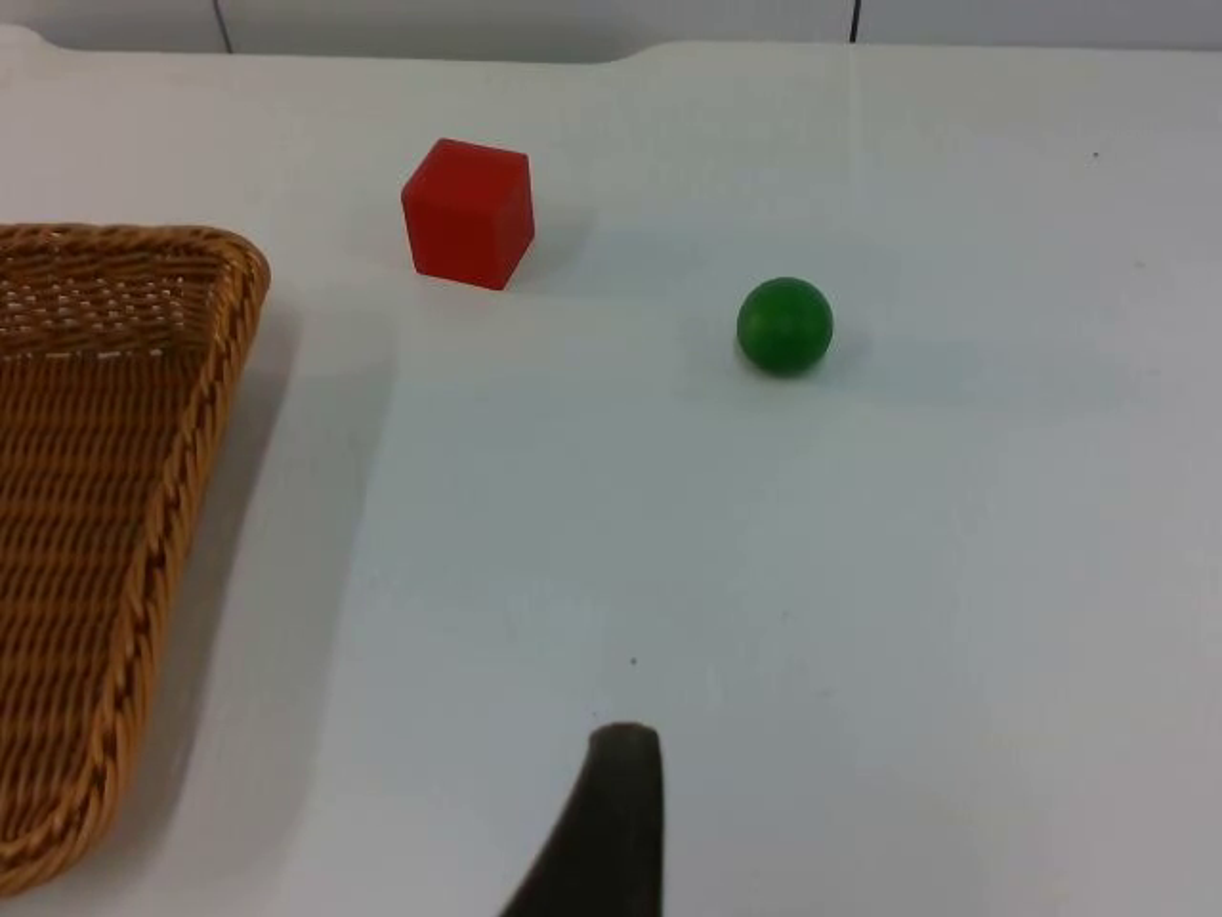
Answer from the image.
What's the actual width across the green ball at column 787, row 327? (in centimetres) Somewhere near 4.2 cm.
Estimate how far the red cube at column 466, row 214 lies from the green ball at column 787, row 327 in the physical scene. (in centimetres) About 16.1 cm apart.
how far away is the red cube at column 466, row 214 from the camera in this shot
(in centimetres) Maybe 54.9 cm.
